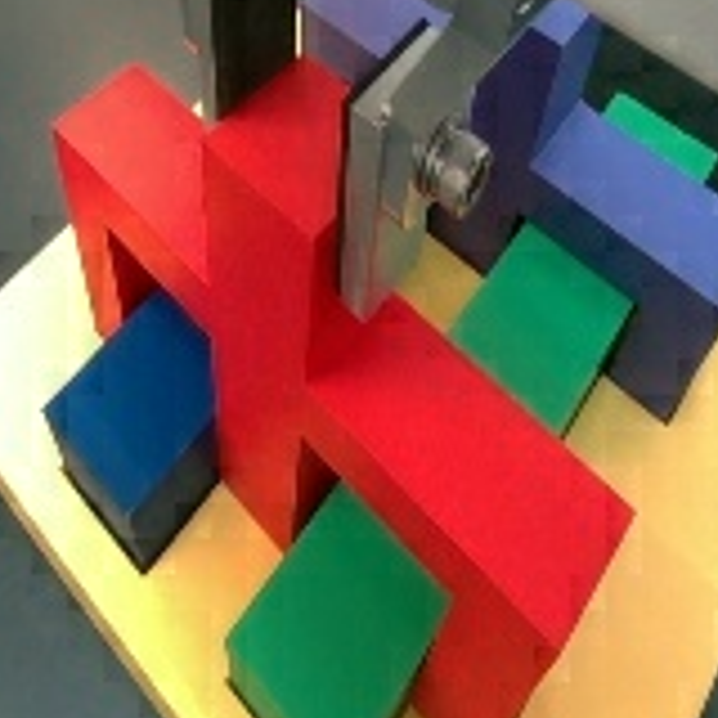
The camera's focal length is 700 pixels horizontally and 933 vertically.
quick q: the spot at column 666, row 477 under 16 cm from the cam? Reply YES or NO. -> NO.
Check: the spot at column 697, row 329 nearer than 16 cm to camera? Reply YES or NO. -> NO.
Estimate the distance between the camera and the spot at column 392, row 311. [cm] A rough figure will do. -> Approx. 16 cm.
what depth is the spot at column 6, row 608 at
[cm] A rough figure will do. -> Approx. 24 cm.
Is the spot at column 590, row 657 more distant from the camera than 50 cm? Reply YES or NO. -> NO.
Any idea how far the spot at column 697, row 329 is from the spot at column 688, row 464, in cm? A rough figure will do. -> Approx. 4 cm.
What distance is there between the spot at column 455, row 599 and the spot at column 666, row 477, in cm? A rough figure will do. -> Approx. 11 cm.
